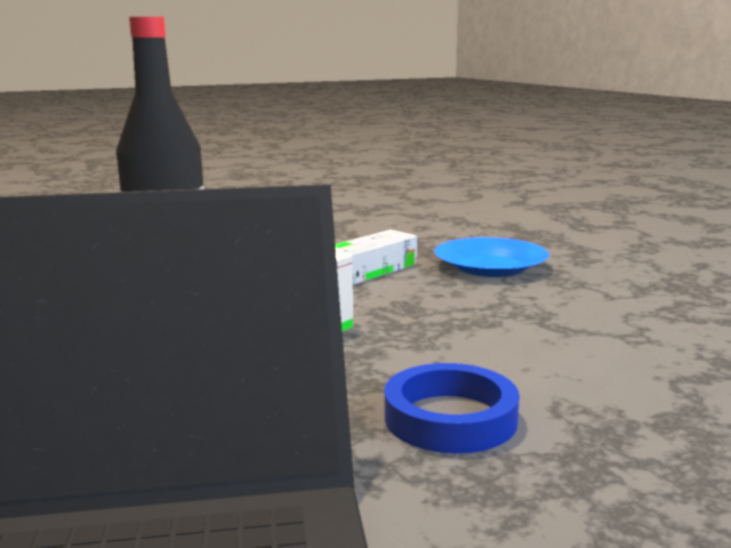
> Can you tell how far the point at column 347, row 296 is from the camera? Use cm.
74.9
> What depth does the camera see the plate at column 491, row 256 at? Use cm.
99.3
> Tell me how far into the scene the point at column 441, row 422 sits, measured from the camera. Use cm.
52.6
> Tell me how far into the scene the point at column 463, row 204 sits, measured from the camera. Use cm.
131.6
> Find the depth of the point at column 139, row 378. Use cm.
47.4
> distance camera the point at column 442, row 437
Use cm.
52.9
